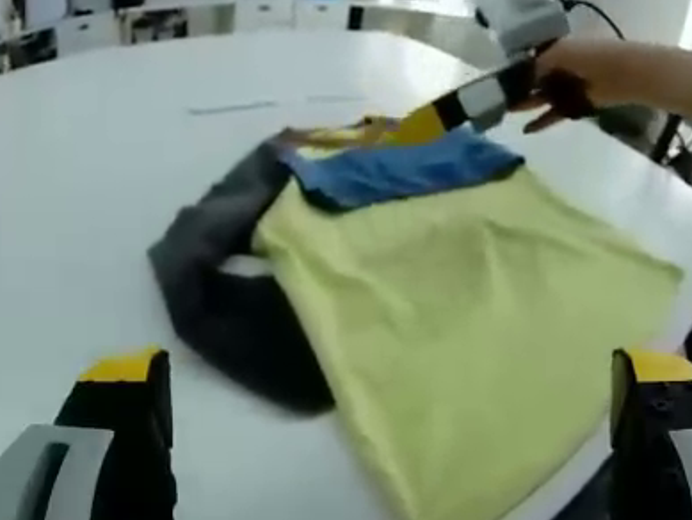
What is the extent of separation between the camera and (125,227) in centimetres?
29.9

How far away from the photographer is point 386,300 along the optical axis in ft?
0.902

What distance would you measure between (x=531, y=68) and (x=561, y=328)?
21.5 cm

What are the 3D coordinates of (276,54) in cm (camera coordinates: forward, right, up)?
(75.2, -16.8, 45.3)

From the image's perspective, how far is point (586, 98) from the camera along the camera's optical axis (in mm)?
255

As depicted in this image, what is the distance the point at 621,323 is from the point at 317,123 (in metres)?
0.429

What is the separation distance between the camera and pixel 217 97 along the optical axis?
530mm

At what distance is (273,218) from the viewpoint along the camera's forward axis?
11.50 inches

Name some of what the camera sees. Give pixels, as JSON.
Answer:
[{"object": "white worktop", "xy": [16, 221]}]

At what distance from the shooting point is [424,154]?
0.423 m

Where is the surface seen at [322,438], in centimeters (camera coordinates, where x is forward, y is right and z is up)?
(19.6, -1.5, -10.1)

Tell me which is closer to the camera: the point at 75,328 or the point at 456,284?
the point at 75,328

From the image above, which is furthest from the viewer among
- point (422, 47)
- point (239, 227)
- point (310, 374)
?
point (422, 47)

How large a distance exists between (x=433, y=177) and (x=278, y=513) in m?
0.343

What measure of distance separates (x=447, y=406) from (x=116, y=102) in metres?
0.623

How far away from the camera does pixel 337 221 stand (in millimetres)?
323

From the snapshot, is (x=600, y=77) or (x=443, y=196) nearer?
(x=600, y=77)

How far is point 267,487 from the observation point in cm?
17.0
